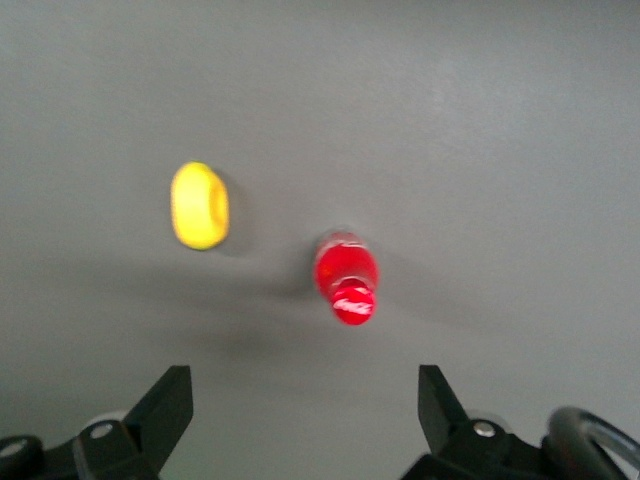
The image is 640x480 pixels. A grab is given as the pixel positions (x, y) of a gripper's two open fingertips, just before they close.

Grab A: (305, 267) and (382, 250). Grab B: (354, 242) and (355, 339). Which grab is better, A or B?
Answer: B

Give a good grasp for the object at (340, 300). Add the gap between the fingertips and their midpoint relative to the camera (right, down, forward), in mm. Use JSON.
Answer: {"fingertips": [[312, 298], [387, 281]], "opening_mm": 52, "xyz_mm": [17, 33, 257]}

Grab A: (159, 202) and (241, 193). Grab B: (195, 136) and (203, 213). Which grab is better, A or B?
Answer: A

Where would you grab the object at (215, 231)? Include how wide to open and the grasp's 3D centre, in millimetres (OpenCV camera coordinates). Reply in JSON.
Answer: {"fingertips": [[172, 227], [231, 189]], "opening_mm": 71, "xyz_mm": [-122, -32, 384]}

